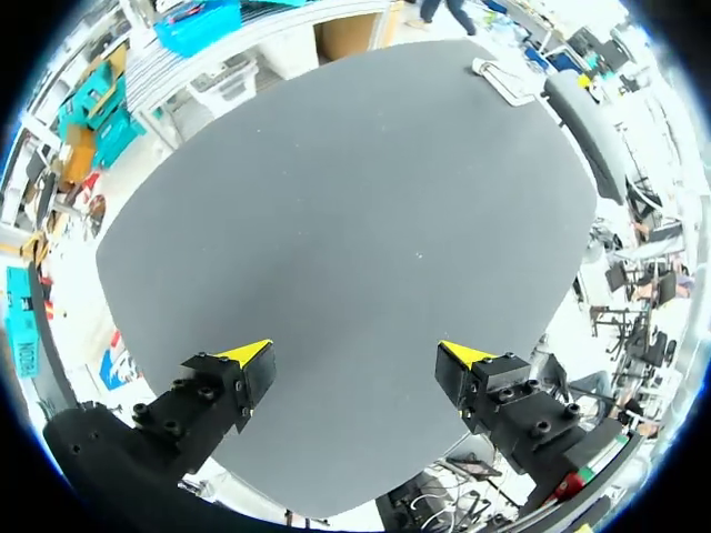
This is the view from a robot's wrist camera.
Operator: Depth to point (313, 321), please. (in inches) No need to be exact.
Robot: I'd say 12 in.
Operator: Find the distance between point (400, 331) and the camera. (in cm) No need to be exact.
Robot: Roughly 31 cm from the viewpoint.
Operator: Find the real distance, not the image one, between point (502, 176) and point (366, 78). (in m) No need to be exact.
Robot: Somewhere around 0.33 m.
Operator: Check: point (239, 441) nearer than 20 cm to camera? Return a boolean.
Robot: false
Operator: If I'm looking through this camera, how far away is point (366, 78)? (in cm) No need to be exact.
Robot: 35 cm.
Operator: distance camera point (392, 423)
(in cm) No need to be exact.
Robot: That's 29 cm.
